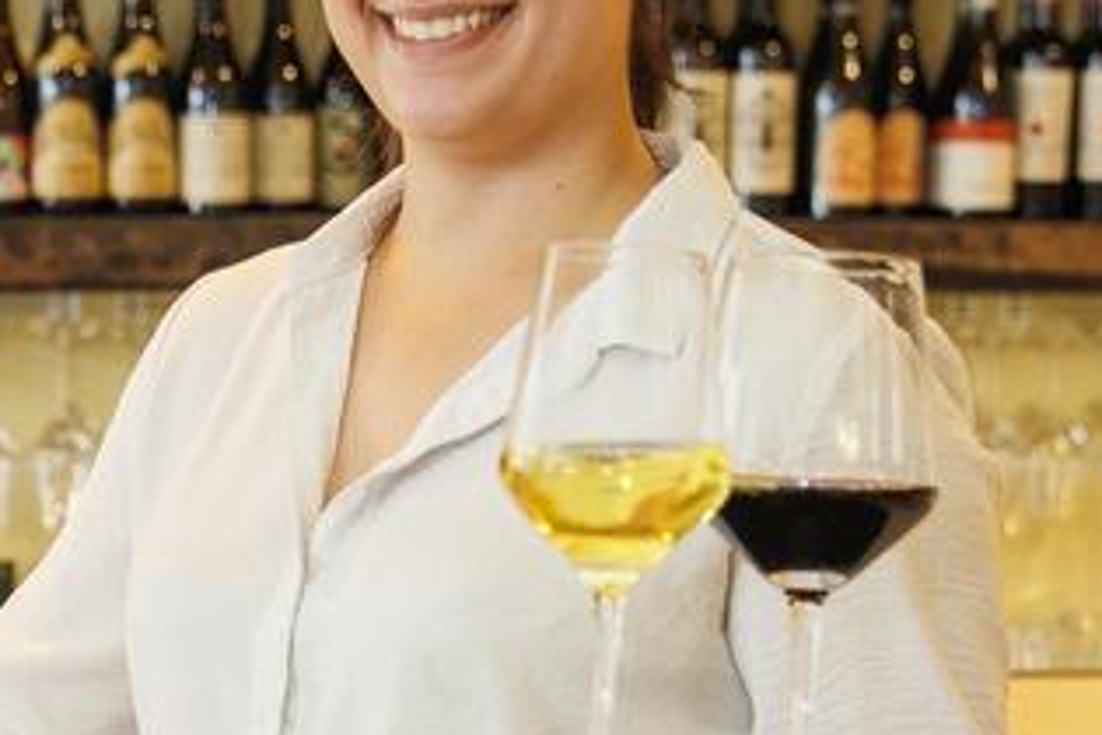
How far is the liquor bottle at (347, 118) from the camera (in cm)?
350.8
